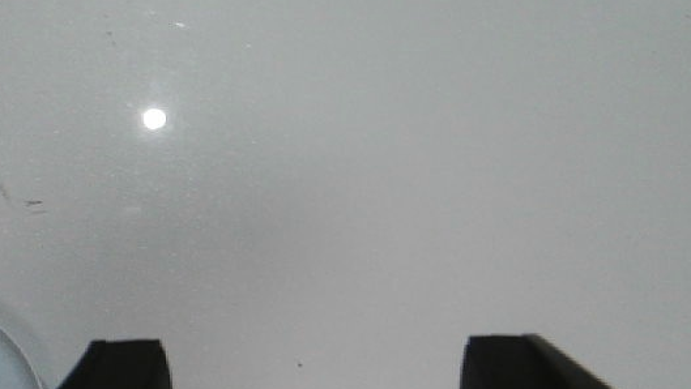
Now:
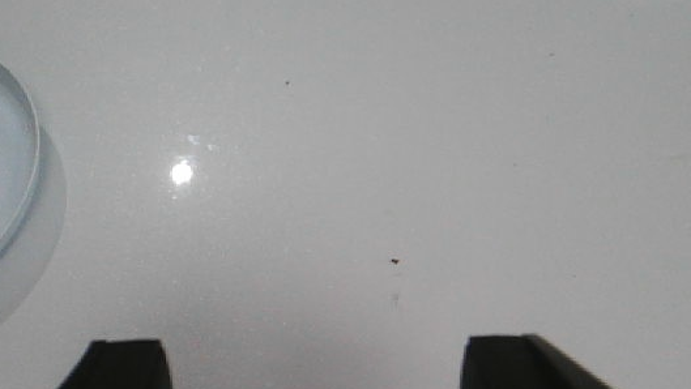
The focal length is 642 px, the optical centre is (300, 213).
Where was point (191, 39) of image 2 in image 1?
[209, 303]
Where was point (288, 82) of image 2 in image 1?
[304, 369]
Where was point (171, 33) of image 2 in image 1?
[189, 292]
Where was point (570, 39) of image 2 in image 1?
[586, 351]
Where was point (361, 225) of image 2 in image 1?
out of view
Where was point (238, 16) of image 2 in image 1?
[259, 277]
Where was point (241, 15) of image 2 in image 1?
[262, 276]
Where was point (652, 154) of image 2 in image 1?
out of view
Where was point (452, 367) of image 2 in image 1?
out of view
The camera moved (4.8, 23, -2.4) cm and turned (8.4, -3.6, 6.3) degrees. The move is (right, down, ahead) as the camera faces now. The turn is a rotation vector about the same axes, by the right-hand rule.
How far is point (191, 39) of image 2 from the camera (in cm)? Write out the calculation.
In image 1: (209, 303)
Lens distortion: small
Without the rotation = (209, 303) rotated by (-8.4, 3.6, -6.3) degrees = (263, 408)
Parallax in y = 408 - 39 = 369 px
Pixels from centre = 408 - 213 = 195 px
Depth = (focal length × move down - pixels from centre × move ahead) / parallax = (642 × 23 - 195 × (-2.4)) / 369 = (14766 - (-468)) / 369 = 15234 / 369 = 41.3 cm
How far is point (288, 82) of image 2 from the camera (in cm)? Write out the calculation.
In image 1: (304, 369)
Lens distortion: small
Without the rotation = (304, 369) rotated by (-8.4, 3.6, -6.3) degrees = (369, 470)
Parallax in y = 470 - 82 = 388 px
Pixels from centre = 470 - 213 = 257 px
Depth = (focal length × move down - pixels from centre × move ahead) / parallax = (642 × 23 - 257 × (-2.4)) / 388 = (14766 - (-616.8)) / 388 = 15382.8 / 388 = 39.6 cm
